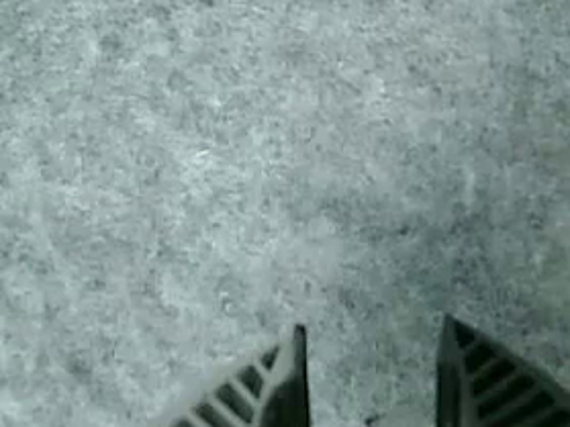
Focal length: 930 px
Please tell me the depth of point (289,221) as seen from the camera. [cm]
15.2
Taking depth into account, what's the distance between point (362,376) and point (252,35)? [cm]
5.8
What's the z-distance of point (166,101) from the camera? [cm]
15.3
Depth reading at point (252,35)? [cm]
15.2
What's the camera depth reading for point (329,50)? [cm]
15.1
